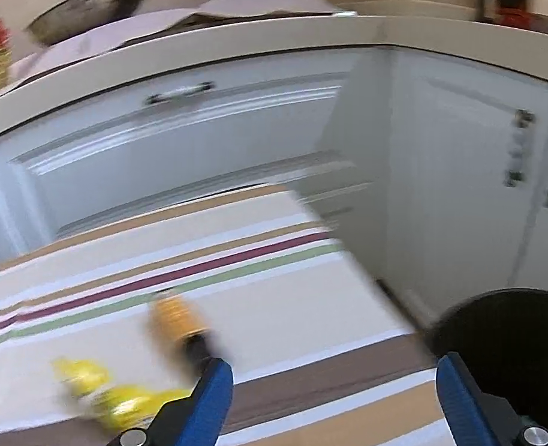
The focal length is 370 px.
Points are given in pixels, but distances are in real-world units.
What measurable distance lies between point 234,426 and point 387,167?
0.745 meters

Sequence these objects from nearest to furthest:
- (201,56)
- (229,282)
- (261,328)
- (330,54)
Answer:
(261,328), (229,282), (201,56), (330,54)

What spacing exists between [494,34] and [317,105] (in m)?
0.372

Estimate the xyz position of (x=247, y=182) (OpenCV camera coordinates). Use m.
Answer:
(-0.053, -0.081, 0.736)

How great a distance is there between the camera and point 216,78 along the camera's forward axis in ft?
2.015

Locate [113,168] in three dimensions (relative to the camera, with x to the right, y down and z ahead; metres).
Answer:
(-0.298, -0.106, 0.631)

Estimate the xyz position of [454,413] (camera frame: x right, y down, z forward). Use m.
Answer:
(0.049, 0.052, 0.083)

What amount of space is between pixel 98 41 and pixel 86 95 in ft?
0.464

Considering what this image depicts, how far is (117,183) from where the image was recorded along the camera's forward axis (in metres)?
0.646

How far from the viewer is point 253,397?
0.182 metres

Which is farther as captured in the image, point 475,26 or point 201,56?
point 201,56

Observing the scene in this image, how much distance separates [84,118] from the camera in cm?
56.8

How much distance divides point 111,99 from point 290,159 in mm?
372

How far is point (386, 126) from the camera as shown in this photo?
2.515 feet

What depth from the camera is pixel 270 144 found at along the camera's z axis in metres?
0.713

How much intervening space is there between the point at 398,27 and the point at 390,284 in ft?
2.139

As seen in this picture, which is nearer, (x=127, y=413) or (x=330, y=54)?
(x=127, y=413)

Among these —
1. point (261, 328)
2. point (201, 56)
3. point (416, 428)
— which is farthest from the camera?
point (201, 56)

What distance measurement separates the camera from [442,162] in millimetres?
623

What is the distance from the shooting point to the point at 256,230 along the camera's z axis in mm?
329

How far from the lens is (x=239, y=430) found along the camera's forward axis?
16.6 centimetres

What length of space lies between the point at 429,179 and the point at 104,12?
78.7 cm

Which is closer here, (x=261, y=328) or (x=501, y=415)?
(x=501, y=415)
